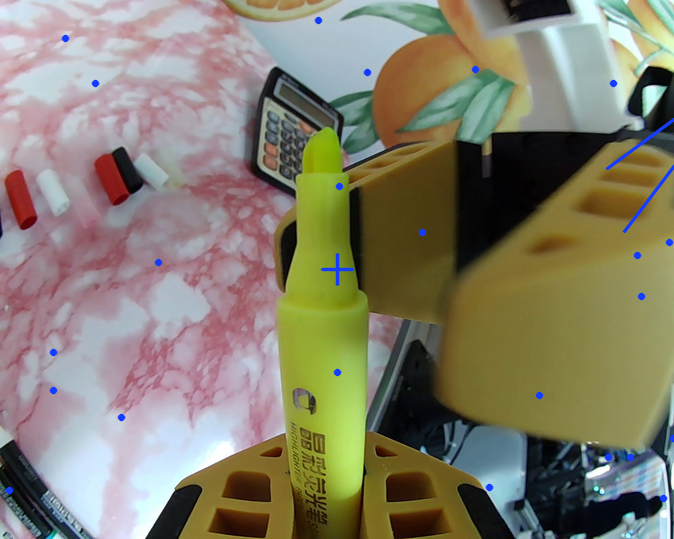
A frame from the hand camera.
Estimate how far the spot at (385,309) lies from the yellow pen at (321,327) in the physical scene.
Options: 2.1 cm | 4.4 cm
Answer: 4.4 cm
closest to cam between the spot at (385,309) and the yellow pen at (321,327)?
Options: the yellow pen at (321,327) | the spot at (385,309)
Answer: the yellow pen at (321,327)
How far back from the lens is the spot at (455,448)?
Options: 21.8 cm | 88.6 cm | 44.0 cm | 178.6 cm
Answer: 44.0 cm
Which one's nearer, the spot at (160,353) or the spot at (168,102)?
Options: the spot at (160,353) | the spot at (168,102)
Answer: the spot at (160,353)
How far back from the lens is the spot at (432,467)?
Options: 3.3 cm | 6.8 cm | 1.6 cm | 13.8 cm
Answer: 6.8 cm
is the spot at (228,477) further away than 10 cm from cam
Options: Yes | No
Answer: No
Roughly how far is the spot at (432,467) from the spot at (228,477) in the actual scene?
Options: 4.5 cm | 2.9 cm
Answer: 4.5 cm
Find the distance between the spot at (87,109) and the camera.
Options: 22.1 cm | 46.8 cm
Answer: 22.1 cm
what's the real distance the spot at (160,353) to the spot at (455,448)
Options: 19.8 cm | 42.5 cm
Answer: 42.5 cm
